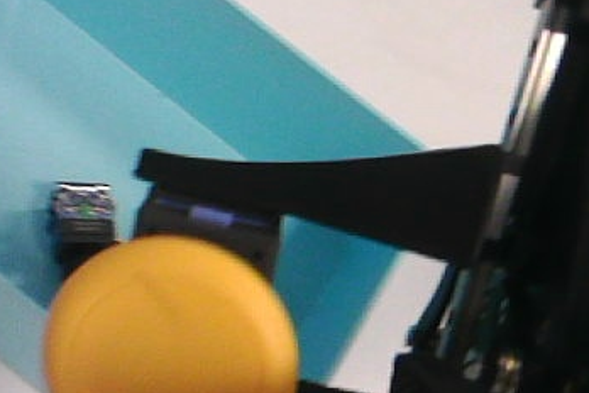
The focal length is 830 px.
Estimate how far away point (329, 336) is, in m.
0.45
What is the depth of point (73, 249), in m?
0.47
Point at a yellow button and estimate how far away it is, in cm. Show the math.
Pixel: (170, 341)
Opposite edges: (44, 360), (297, 360)
Size in the image = 297 − 44 = 253 px
Physical size ≈ 3.6 cm
Distance = focal length × physical size / size in the image = 830 × 3.6 / 253 = 11.8 cm
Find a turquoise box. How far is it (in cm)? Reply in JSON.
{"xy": [19, 43], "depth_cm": 55.5}
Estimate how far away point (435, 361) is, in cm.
11.2
